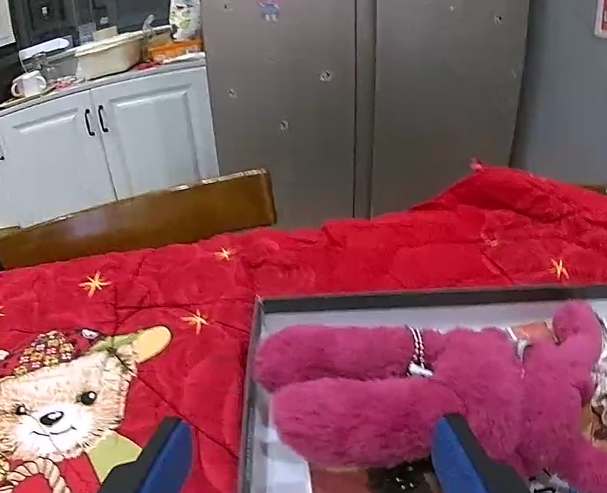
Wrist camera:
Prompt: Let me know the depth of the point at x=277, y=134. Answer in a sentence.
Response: Looking through the camera, the point at x=277, y=134 is about 113.0 centimeters away.

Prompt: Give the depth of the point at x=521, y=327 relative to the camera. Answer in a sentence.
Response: Looking through the camera, the point at x=521, y=327 is about 28.9 centimeters away.

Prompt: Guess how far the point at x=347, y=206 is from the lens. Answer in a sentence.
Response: From where the picture was taken, the point at x=347, y=206 is about 127.4 centimeters away.

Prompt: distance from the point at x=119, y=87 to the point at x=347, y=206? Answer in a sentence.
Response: In the real scene, the point at x=119, y=87 and the point at x=347, y=206 are separated by 90.8 centimeters, point to point.

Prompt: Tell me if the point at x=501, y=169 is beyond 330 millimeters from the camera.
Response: yes

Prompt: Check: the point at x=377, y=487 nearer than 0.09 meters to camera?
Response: no

